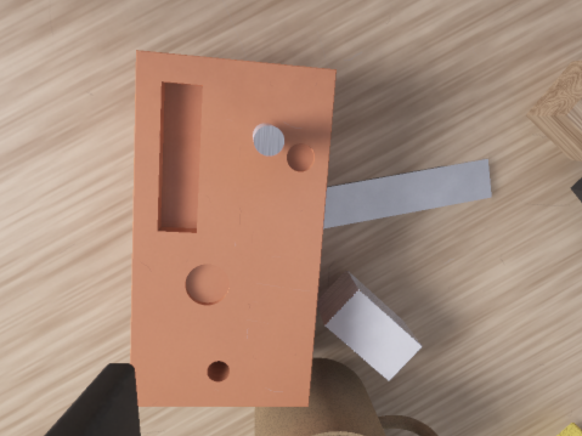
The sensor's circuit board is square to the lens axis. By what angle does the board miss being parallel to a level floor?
12°.
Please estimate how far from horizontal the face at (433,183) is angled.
0°.
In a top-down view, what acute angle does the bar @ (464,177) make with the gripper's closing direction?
10°.
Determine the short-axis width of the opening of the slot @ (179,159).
22 mm.
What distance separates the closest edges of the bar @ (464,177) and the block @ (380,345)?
37 mm.
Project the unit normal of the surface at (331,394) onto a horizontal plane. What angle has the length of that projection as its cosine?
0°.
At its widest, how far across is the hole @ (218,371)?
14 mm.
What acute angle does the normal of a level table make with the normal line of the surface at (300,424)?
90°.
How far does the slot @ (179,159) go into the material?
12 mm.
